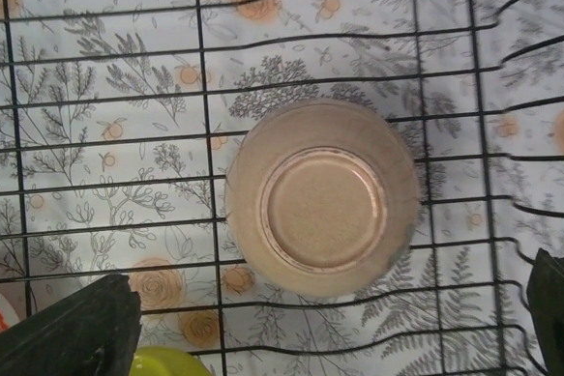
How far must I push the gripper forward so the fingertips line up with the dish rack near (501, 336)? Measure in mm. Format: JSON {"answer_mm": 127}
What lateral offset separates the dish rack from the gripper's fingertips? Measure in mm. Format: JSON Count left as positive. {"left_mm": -114}
